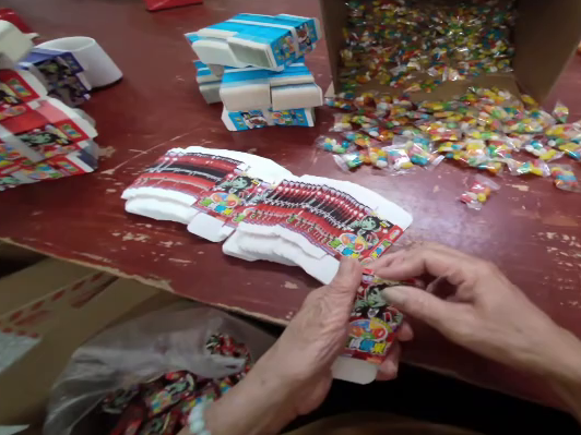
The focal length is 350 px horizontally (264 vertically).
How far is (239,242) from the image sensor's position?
0.424 m

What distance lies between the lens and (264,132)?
1.895 feet

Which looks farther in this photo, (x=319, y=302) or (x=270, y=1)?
(x=270, y=1)

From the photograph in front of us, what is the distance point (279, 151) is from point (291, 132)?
58 millimetres

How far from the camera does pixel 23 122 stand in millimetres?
482

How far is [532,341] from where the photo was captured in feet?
0.681

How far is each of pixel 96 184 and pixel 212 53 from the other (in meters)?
0.287

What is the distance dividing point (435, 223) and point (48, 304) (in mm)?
1055

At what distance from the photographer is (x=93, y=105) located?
0.715m

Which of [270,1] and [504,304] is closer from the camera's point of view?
[504,304]

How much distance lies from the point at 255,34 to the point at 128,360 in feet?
2.545

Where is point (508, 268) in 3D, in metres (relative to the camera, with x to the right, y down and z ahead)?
(0.229, 0.080, 0.352)

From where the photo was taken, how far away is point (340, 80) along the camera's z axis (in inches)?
24.01

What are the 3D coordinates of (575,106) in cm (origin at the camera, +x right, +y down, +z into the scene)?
(50.8, -25.3, 47.9)

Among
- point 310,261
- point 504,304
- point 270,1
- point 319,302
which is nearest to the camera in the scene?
point 504,304

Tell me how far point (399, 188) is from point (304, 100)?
21.8cm

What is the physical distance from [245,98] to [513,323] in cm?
45.1

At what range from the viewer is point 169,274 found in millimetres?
460

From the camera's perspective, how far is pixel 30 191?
61.0 cm

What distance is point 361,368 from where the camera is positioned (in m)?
0.309

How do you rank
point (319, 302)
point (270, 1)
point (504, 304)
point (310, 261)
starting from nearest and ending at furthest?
point (504, 304) < point (319, 302) < point (310, 261) < point (270, 1)

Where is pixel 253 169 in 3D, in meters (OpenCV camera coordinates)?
(-0.048, -0.085, 0.486)
